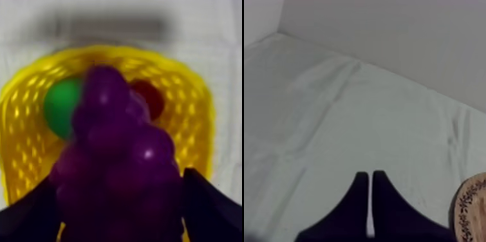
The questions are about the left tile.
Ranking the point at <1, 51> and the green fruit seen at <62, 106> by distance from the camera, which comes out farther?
The point at <1, 51>

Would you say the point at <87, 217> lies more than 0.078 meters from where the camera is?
Yes

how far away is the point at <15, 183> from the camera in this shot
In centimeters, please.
20.0 centimeters

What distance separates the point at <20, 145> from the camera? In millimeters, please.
212 millimeters

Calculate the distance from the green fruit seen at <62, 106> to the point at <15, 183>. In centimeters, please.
8.2 centimeters

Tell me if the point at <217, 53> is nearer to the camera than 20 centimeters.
No

